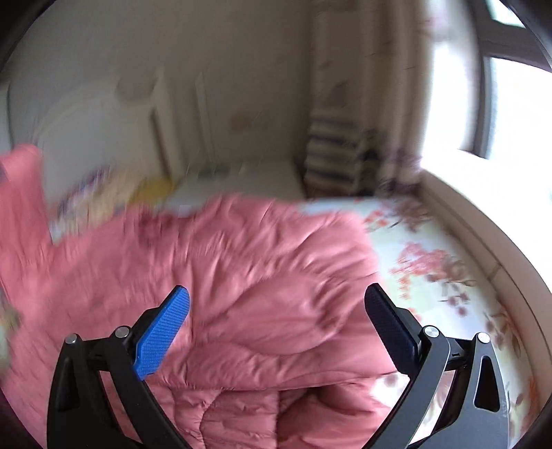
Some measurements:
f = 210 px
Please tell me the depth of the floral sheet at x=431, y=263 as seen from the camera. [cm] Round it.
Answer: 22 cm
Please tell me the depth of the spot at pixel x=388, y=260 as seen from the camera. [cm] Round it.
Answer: 24 cm
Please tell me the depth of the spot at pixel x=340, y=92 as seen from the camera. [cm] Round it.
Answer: 55 cm
